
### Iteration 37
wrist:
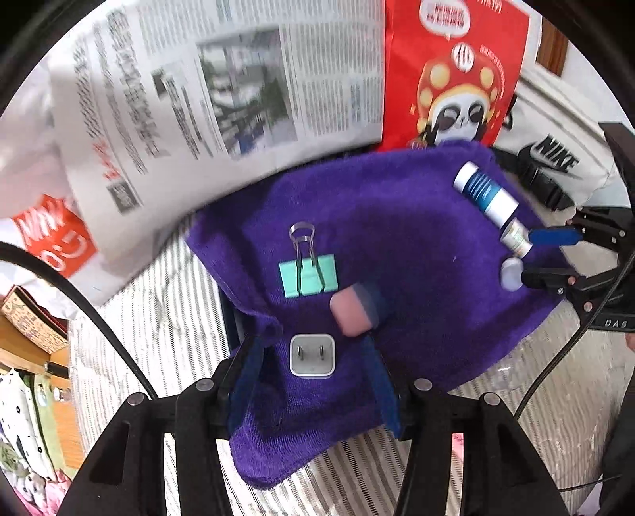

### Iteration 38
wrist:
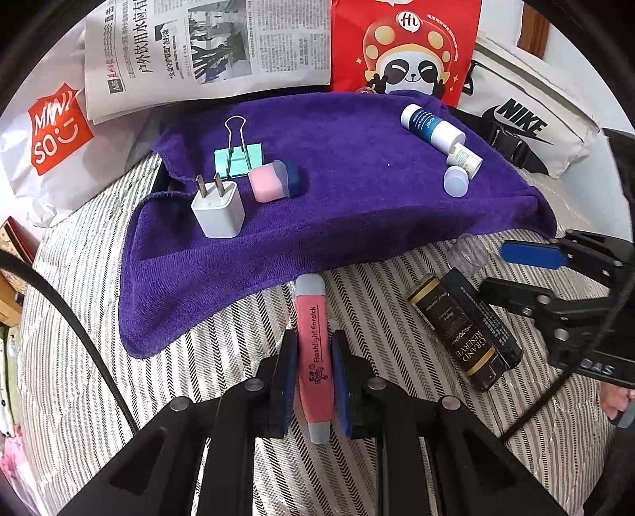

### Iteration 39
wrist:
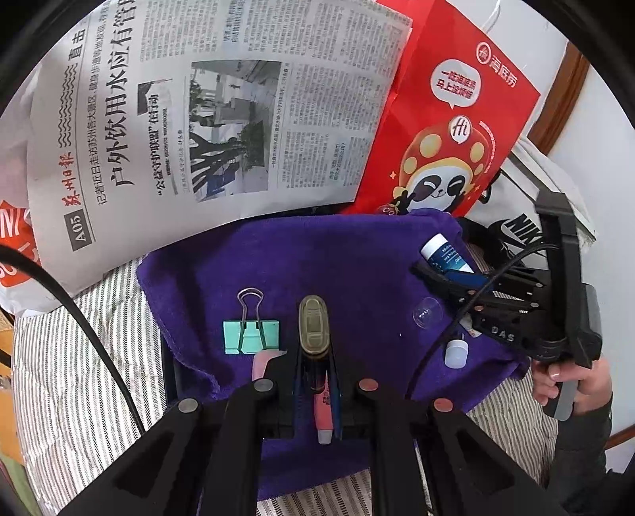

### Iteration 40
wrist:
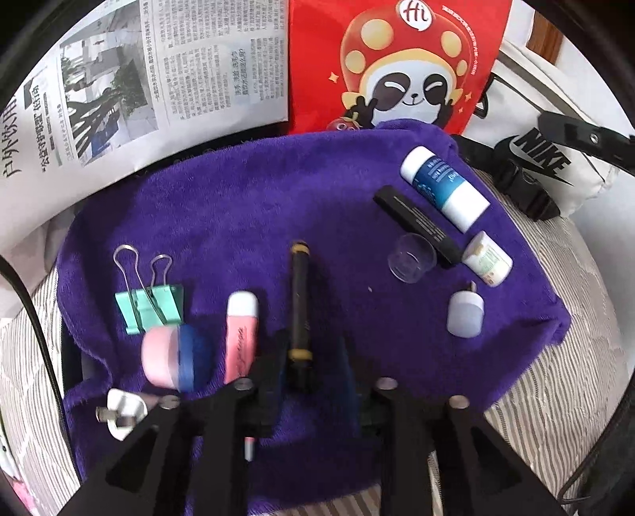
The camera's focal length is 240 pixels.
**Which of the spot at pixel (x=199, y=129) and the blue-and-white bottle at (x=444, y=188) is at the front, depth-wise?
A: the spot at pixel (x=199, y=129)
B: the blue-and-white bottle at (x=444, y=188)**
A

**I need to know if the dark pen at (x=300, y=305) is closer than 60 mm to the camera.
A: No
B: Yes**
A

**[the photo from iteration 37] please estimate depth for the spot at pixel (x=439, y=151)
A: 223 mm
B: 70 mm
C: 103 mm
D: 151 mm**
A

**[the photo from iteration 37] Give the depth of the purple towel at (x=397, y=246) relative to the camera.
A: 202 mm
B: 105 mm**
A

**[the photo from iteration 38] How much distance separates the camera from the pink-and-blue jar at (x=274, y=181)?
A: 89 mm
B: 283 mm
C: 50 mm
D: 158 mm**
D

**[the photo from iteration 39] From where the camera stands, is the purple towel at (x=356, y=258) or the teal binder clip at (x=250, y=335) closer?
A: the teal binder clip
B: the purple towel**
A

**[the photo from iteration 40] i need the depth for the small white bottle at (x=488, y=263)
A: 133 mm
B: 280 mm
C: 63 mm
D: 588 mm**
A

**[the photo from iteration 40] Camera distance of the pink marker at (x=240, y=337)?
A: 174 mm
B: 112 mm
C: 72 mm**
B

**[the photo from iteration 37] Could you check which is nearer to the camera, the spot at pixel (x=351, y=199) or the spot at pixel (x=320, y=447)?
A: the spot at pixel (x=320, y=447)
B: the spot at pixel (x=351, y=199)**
A

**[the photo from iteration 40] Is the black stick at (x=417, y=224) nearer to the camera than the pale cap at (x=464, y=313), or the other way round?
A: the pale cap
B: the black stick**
A

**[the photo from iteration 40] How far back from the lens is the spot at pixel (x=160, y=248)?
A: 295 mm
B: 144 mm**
B

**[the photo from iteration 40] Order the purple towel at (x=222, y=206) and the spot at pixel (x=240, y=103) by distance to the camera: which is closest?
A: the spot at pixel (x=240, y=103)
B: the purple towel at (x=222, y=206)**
A

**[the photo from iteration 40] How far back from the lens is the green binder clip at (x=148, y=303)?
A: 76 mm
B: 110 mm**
B

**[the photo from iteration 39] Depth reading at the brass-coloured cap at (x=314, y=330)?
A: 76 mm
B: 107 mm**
B

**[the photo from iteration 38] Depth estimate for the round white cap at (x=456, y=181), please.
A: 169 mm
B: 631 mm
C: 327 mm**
A

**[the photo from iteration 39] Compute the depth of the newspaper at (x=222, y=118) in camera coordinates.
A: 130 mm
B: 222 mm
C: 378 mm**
A

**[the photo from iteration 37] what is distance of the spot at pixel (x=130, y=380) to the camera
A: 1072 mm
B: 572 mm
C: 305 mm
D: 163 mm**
D

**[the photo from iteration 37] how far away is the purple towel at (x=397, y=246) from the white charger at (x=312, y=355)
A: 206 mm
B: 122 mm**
B

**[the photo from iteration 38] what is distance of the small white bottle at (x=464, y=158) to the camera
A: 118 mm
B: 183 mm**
B

